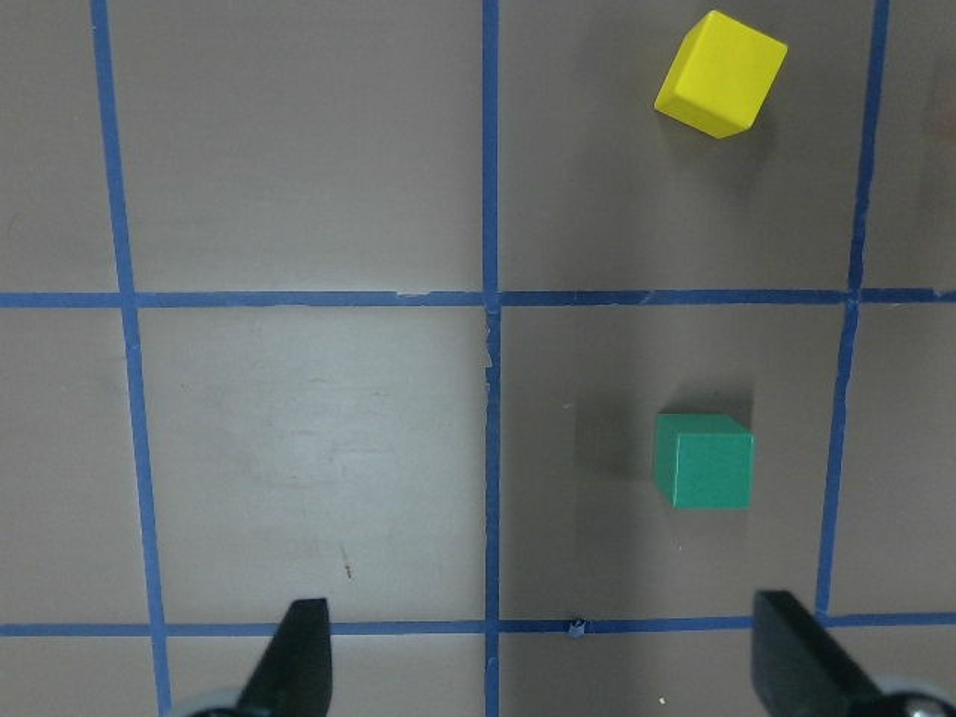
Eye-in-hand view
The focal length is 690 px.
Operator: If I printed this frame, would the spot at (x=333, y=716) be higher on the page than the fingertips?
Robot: no
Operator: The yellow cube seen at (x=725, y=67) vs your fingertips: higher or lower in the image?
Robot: higher
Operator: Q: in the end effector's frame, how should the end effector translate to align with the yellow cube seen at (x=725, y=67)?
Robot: 12.1 centimeters right, 19.4 centimeters up
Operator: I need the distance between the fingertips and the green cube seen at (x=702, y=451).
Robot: approx. 29.5 centimeters
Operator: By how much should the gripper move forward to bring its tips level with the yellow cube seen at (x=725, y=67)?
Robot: approx. 24.9 centimeters
